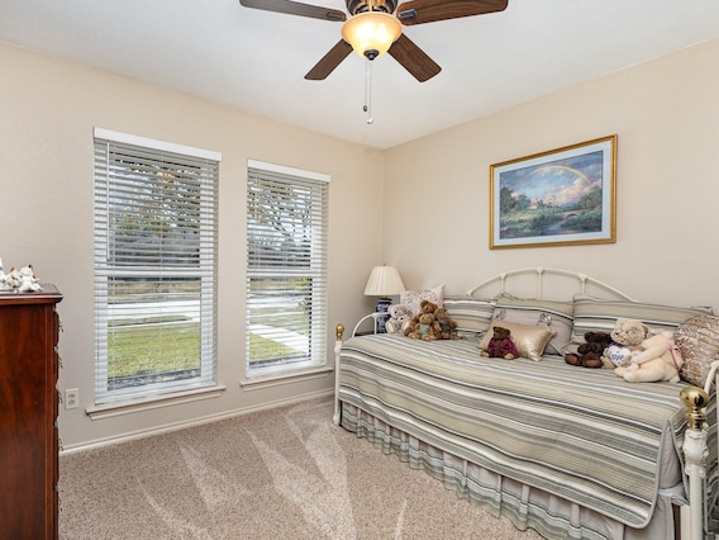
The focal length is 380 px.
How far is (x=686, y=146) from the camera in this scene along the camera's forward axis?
227cm

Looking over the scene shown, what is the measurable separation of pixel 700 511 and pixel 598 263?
1.58 m

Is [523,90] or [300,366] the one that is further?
[300,366]

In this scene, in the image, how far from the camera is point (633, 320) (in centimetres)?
216

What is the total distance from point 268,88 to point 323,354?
234 cm

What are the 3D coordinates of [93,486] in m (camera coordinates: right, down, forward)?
(-1.46, 1.18, 2.01)

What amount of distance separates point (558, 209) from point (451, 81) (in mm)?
1175

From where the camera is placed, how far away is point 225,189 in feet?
9.78

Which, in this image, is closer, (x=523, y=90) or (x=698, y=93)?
(x=698, y=93)

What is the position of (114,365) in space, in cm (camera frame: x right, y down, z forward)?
(-170, 66, 254)

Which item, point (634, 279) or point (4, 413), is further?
point (634, 279)

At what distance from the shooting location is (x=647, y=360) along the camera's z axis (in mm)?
1848

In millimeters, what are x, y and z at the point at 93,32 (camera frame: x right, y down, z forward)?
(-1481, -1316, 2038)

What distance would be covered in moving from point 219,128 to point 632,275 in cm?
309

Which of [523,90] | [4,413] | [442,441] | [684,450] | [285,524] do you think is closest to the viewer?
[4,413]

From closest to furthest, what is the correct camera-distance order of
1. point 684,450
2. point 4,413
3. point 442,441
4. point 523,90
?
point 4,413
point 684,450
point 442,441
point 523,90

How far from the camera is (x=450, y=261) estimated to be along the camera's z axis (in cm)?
347

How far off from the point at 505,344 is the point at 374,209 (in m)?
2.14

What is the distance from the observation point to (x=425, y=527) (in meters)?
1.76

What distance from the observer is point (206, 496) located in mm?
1942

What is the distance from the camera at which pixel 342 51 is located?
172 centimetres

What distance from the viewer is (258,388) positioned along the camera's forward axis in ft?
10.5

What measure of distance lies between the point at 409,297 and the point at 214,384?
1767 mm
